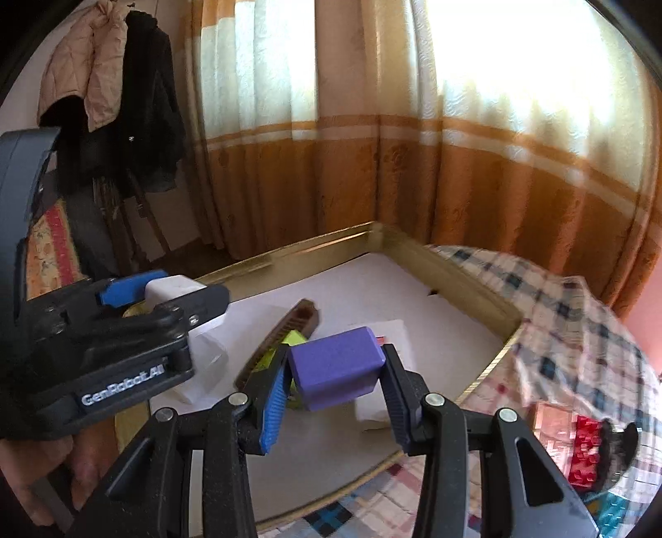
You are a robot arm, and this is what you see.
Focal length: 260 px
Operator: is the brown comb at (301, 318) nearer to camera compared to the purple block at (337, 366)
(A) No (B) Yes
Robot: A
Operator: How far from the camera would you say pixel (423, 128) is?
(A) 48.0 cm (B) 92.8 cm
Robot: A
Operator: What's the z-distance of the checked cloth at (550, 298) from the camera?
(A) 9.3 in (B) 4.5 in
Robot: A
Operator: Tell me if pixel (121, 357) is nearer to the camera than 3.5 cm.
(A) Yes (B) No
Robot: B
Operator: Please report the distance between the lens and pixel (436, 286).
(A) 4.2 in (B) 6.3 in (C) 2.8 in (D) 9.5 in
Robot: D
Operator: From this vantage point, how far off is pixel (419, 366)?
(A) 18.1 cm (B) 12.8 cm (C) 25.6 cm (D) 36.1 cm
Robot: A
